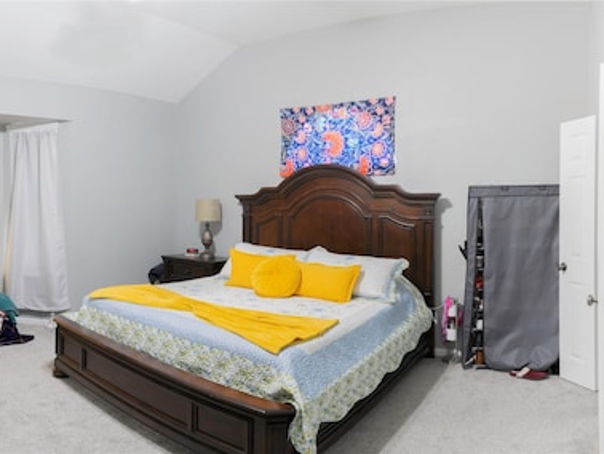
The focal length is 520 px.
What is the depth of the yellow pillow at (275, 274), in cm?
359.8
